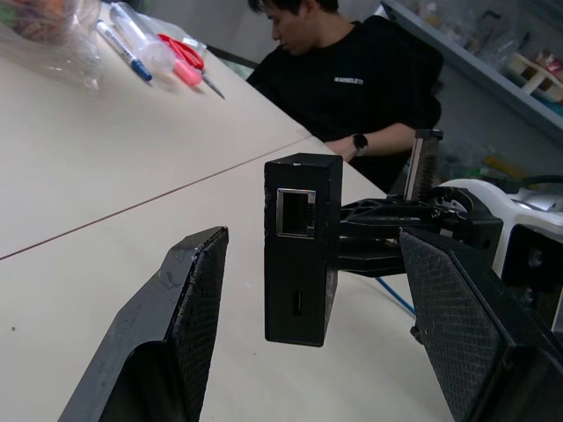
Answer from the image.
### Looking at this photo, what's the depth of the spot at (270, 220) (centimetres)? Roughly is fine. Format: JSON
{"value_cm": 10}

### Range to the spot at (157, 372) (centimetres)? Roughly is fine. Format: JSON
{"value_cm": 6}

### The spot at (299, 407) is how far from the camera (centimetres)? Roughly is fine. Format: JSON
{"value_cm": 19}

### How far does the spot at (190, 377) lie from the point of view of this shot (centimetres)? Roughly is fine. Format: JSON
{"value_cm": 7}

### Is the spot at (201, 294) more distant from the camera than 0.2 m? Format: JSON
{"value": false}

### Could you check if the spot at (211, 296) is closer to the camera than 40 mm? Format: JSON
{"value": false}

